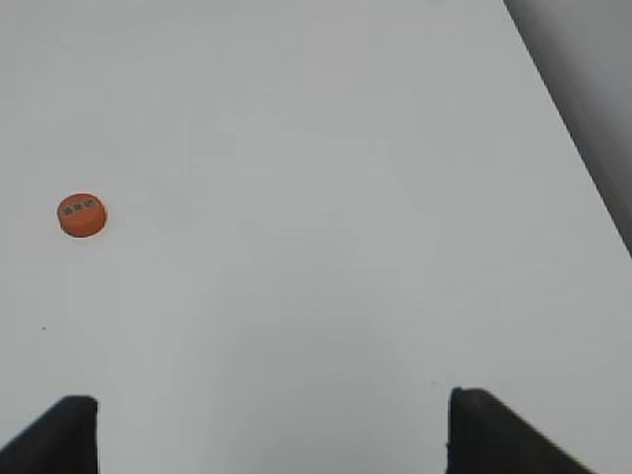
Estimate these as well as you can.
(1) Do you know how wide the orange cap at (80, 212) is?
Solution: Roughly 0.029 m.
